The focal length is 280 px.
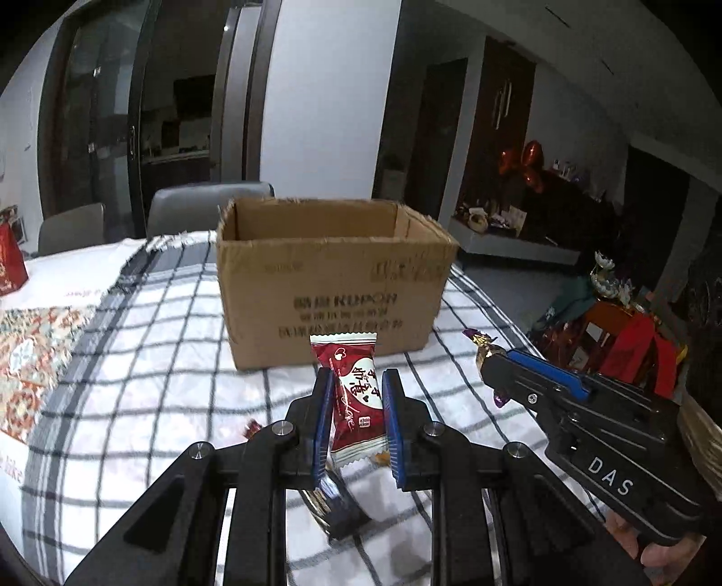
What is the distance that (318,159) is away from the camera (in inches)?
48.67

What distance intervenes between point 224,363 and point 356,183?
4.243 ft

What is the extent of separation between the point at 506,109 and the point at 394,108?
1.63 meters

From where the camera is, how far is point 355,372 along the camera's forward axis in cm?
12.5

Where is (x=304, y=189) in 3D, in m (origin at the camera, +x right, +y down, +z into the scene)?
(-0.272, -0.600, 1.310)

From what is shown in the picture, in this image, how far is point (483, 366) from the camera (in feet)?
0.46

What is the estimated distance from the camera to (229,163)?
126.3 centimetres

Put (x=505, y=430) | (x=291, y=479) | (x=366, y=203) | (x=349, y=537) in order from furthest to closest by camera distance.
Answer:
(x=366, y=203)
(x=505, y=430)
(x=349, y=537)
(x=291, y=479)

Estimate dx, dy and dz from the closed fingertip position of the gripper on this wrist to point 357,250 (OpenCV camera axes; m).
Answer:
(0.000, -0.082, 0.104)

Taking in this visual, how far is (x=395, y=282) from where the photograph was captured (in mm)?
267

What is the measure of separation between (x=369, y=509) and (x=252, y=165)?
4.618 feet

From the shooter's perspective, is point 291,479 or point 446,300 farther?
point 446,300

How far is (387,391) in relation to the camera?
10.4 centimetres

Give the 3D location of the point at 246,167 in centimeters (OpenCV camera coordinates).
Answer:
(-54.8, -68.4, 116.8)

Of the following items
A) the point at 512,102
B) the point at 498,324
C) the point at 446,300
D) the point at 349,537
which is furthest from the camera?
the point at 512,102

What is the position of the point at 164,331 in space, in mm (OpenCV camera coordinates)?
(-264, 34, 312)

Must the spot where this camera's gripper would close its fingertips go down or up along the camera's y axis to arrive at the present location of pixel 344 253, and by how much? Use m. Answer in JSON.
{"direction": "up", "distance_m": 0.080}

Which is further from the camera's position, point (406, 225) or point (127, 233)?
point (127, 233)

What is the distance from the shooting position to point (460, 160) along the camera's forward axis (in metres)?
2.25

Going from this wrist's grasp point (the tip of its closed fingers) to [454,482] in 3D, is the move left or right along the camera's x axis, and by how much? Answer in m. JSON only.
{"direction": "right", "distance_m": 0.025}

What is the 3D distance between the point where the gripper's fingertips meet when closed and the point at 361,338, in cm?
2.2

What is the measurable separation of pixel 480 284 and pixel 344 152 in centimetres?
156.5

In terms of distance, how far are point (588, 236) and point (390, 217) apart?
3908mm

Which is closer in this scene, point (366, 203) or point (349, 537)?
point (349, 537)

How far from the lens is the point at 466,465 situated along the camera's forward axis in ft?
0.20

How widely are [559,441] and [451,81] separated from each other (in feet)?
10.79

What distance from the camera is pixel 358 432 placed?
4.41 inches
